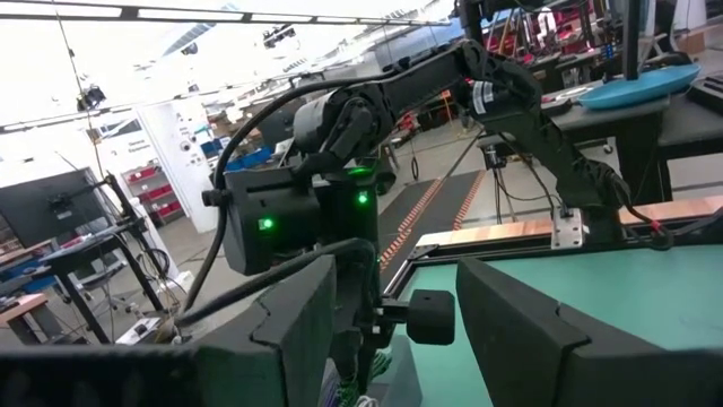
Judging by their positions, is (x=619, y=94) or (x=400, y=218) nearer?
(x=619, y=94)

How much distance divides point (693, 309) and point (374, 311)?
45.0 centimetres

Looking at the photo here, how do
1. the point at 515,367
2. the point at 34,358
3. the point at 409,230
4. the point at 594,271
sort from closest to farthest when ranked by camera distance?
the point at 34,358 < the point at 515,367 < the point at 594,271 < the point at 409,230

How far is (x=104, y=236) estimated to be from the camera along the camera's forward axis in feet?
8.746

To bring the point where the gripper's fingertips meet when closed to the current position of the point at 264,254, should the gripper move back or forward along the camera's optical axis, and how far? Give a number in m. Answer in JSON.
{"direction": "forward", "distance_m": 0.157}

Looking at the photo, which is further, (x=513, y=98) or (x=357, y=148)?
(x=513, y=98)

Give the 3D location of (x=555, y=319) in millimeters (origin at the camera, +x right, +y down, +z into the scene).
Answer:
(35, 21, 67)

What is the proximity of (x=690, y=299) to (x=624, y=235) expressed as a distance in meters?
0.151

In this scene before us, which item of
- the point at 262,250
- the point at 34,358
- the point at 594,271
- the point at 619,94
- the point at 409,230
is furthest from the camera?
the point at 409,230

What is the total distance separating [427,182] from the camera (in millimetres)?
3809

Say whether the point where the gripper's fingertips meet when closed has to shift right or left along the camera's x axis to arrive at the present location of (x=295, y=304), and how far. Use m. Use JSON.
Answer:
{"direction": "left", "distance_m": 0.024}

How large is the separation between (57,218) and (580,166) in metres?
3.108

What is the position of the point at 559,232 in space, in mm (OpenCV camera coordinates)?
(380, 50, 708)

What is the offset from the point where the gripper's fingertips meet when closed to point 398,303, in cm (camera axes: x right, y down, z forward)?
(2.0, 6.7, 21.5)

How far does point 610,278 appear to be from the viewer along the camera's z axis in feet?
1.868

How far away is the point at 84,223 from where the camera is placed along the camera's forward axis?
2.632m

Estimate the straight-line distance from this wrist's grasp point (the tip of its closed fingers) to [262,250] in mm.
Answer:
178

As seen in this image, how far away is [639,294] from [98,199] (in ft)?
10.916

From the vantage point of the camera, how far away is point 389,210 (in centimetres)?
342.1

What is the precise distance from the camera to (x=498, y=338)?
0.263ft

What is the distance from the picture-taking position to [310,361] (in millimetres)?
76

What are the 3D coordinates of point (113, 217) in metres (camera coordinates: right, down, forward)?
(-1.978, 0.086, 2.853)

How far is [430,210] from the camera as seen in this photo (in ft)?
9.935

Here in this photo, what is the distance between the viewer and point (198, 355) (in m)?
0.035

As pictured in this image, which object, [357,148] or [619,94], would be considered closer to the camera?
[357,148]

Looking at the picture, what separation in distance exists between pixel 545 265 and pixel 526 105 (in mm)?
351
